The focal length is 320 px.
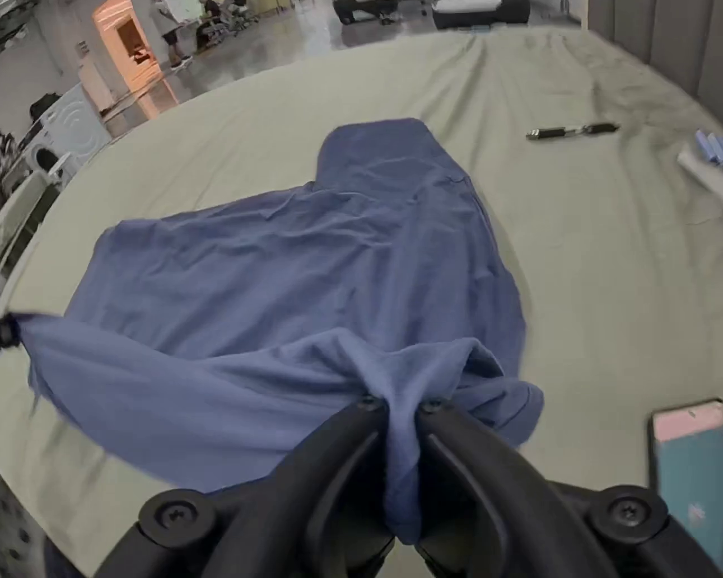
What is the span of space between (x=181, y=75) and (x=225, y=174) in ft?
18.64

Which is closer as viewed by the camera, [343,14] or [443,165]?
[443,165]

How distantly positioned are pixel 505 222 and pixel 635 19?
0.68 m

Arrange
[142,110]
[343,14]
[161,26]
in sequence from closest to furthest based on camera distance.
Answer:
[343,14] → [142,110] → [161,26]

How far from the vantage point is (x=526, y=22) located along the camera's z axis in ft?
4.81

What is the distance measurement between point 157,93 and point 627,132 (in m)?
5.87

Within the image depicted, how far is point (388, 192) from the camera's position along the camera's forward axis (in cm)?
32.6

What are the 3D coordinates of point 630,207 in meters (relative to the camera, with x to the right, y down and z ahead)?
(0.274, -0.077, 0.240)

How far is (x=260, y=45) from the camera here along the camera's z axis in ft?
11.33

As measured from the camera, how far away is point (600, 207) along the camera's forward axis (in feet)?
0.82

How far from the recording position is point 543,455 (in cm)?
17.3

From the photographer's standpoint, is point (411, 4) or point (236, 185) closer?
point (236, 185)

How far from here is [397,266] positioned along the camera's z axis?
10.58 inches

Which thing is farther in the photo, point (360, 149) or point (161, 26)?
point (161, 26)

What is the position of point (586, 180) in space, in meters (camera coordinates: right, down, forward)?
(0.242, -0.114, 0.272)

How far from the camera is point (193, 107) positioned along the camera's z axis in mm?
785

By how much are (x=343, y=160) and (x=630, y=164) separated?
35.7cm

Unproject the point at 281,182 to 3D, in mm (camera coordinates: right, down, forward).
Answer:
(-109, -140, 403)

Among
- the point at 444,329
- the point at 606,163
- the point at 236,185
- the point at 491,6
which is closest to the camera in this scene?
the point at 444,329

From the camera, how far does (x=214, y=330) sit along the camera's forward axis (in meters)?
0.29

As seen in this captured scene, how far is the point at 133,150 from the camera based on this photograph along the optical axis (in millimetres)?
752

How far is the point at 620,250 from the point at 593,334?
93 mm

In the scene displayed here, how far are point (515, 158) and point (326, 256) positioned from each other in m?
0.24
